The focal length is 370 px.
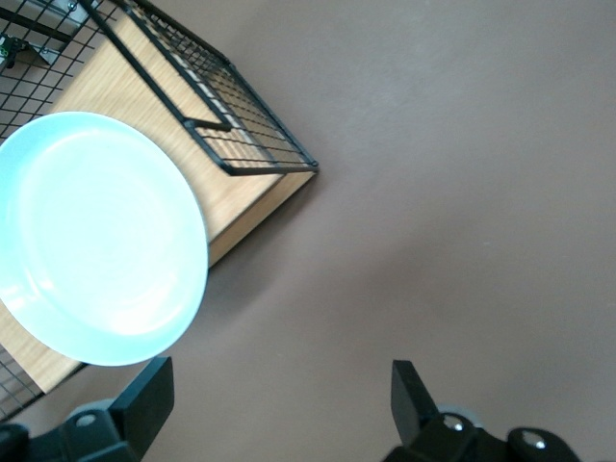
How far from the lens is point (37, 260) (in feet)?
0.960

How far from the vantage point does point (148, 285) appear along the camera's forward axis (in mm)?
281

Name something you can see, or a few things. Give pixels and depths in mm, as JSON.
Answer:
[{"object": "tray", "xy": [256, 197], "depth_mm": 261}]

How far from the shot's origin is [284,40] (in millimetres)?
391

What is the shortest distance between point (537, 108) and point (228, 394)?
484 mm

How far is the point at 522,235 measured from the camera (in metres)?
0.383

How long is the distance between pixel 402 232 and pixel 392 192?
0.046 m

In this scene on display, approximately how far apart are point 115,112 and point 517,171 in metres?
0.366

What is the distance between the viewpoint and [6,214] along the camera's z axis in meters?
0.283

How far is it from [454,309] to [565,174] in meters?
0.176

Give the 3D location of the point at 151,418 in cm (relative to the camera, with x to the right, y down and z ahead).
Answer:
(-5.6, 6.5, 12.9)

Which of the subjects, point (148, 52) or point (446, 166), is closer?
point (148, 52)

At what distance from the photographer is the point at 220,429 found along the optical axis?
497mm

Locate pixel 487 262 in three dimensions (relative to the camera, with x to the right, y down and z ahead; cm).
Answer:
(18.8, 3.2, 39.4)

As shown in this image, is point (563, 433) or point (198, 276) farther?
point (563, 433)

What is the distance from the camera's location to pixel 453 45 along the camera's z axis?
0.363 metres

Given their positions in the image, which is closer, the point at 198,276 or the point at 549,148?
the point at 198,276

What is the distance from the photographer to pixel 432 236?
400 millimetres
